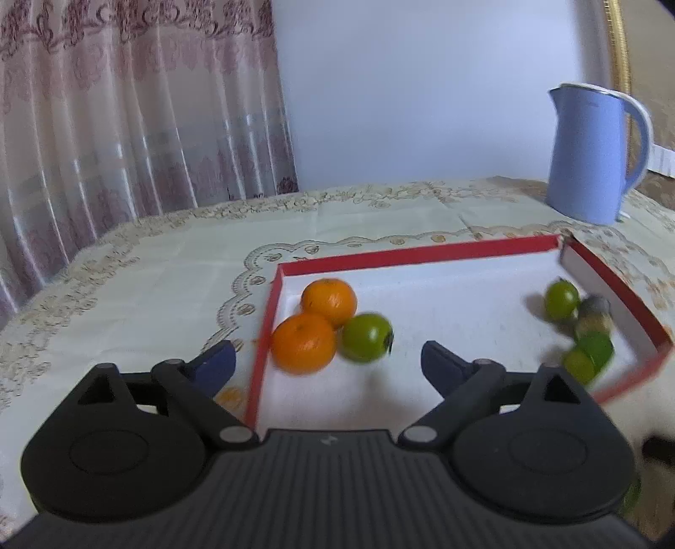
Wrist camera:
Question: In this photo, does the red tray seen at (418, 252) lie less than 6.3in from the point the shot was taken from? Answer yes or no.
Answer: No

Question: How much farther from the camera is the surface at (378, 125) than the surface at (351, 411) in inches?
Answer: 34.9in

Question: How much is the distance from the green tomato seen at (366, 337) to the red tray seen at (418, 252) in inches?
Answer: 4.6in

Question: Depth reading at the green tomato seen at (366, 337) in inches?
Answer: 8.0in

Question: Check which of the surface at (529, 40) and the surface at (421, 271) is farther from the camera.
Answer: The surface at (529, 40)

Question: Need depth of the surface at (325, 122) from the camera. Measure in inches.
Answer: 44.7in

